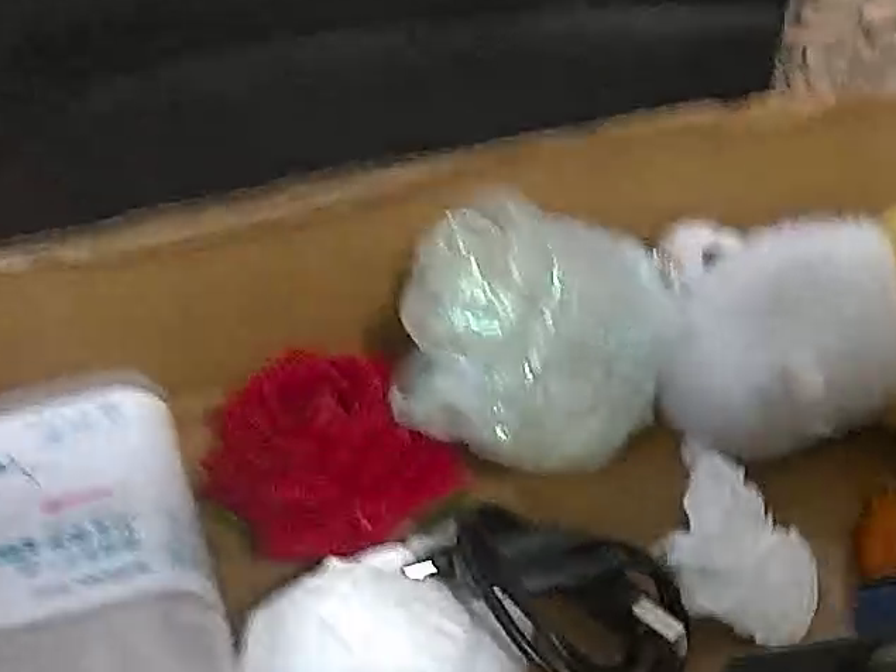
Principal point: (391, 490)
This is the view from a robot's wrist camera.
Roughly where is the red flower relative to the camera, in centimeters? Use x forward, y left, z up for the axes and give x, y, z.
[23.2, 1.2, 0.2]
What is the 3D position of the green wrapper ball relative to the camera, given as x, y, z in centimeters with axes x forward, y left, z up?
[22.2, -3.2, 2.5]
